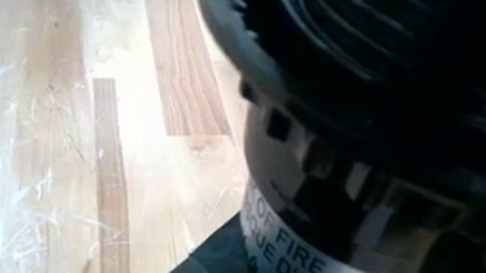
[request] Horizontal and vertical move so the jaws point at the spot near (442, 59)? Reply in plain English.
[reply] For a straight-on approach to the spot near (442, 59), shift the end effector 0.006 m right and 0.046 m up.
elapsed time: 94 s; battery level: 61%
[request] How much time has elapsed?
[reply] 94 s
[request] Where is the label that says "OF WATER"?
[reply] The label says "OF FIRE", not "OF WATER".
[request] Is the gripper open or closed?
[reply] Can't tell from this view.
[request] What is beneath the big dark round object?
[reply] A light wooden surface is beneath the dark round object.
